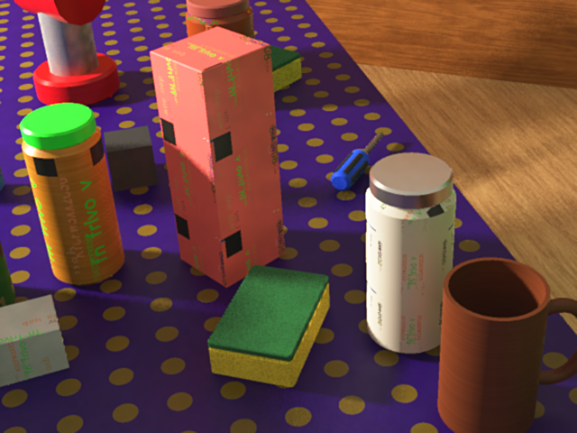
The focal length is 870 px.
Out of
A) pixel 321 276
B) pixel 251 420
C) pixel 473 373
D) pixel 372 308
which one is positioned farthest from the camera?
pixel 321 276

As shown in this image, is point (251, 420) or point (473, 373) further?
point (251, 420)

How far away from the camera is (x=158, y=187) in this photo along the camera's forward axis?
92.1 centimetres

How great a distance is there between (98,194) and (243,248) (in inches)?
5.21

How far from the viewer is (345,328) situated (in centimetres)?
71.0

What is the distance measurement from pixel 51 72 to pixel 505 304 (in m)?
0.715

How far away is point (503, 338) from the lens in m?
0.549

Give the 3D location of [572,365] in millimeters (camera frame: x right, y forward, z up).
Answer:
(197, 605, -103)

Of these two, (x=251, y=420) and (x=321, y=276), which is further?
(x=321, y=276)

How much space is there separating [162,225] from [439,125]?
215.6 centimetres

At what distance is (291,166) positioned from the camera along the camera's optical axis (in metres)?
0.942

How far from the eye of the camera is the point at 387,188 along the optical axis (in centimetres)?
60.6

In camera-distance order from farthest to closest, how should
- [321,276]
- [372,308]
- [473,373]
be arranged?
1. [321,276]
2. [372,308]
3. [473,373]

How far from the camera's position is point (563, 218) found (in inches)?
94.16

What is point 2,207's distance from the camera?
2.963 ft

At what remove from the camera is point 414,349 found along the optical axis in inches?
26.40

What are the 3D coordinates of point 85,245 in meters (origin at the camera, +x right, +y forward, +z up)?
(-0.175, 0.752, -0.025)

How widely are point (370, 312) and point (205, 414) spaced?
14.9 cm

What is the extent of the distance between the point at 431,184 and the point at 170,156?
0.795ft

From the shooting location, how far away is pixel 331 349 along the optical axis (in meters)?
0.690

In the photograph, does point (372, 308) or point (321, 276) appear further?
point (321, 276)

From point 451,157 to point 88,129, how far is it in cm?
211.3

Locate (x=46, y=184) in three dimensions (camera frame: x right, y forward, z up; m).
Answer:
(-0.199, 0.719, 0.026)
